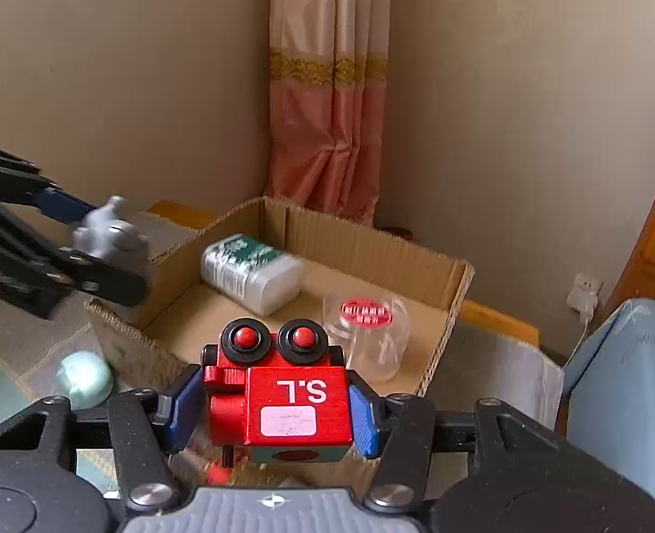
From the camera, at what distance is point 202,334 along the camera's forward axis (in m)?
0.353

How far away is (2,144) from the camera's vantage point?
14.35 inches

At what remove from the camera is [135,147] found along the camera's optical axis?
0.578m

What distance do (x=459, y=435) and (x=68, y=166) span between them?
0.576m

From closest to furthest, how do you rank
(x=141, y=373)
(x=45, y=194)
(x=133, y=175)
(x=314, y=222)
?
(x=45, y=194) < (x=141, y=373) < (x=314, y=222) < (x=133, y=175)

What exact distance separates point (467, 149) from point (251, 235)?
73.4 cm

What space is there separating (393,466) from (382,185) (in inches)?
43.85

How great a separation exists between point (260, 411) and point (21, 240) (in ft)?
0.372

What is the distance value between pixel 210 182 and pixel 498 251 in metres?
0.778

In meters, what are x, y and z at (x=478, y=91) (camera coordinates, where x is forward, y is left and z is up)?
(0.894, -0.382, 0.428)

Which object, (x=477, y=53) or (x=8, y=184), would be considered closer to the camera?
(x=8, y=184)

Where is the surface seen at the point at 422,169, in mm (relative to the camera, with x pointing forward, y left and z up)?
(1065, -261, 261)

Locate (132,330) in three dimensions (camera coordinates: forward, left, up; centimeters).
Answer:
(26.3, 13.8, -4.5)

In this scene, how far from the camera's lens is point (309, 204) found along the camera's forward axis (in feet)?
2.869

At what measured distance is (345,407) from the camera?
4.54 inches

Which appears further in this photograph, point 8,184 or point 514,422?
point 8,184

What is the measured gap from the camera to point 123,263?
0.594 ft

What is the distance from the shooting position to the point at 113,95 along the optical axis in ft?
1.630

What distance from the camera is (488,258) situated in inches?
43.20

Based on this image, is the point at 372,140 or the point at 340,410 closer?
the point at 340,410

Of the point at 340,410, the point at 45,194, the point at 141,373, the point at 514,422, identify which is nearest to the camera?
the point at 514,422

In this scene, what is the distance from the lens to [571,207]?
0.915 meters

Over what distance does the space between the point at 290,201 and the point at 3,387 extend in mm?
659
